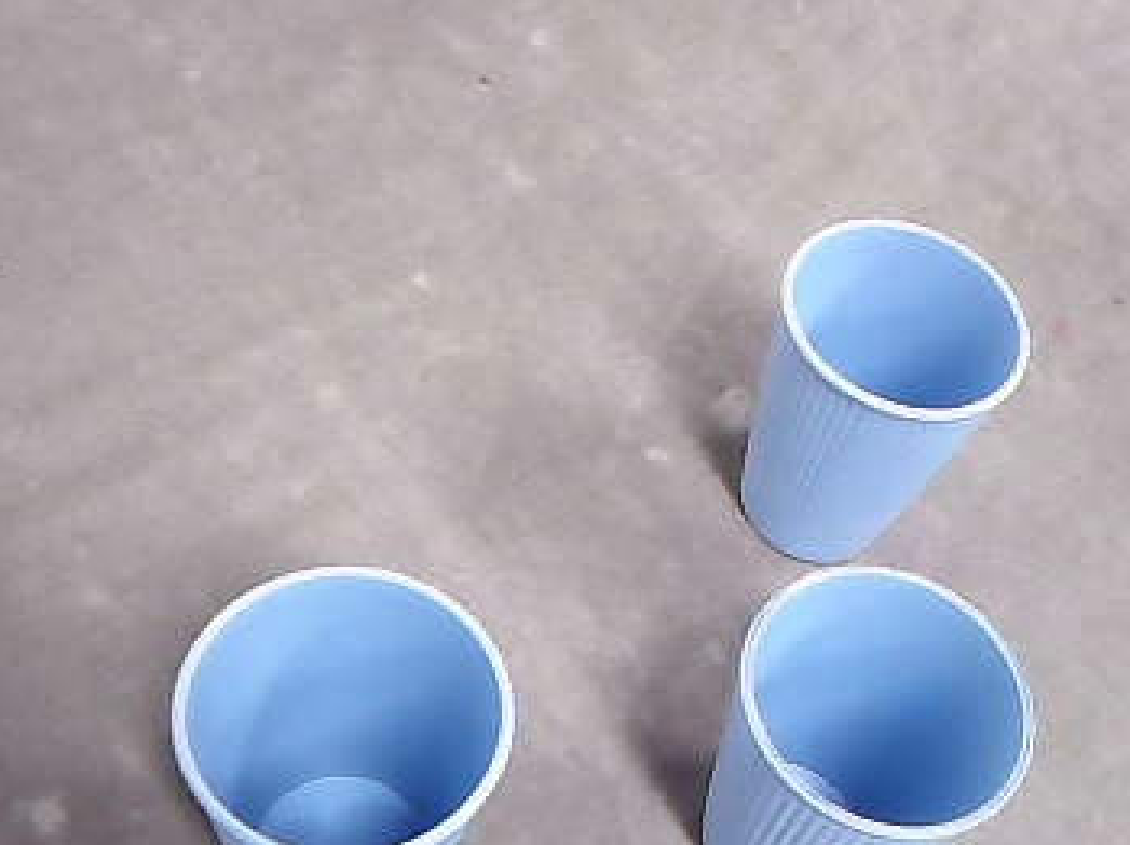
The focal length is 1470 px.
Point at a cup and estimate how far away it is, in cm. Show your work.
Pixel: (898, 331)
Edge pixels: (742, 497), (970, 249)
Span in pixels = sqrt((970 - 742)**2 + (497 - 249)**2) = 337 px
Physical span ~ 12.0 cm
Distance = focal length * physical span / span in pixels = 1470 * 12.0 / 337 = 52.3 cm
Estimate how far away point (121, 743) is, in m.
0.467
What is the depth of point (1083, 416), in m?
0.620
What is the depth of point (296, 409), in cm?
54.6
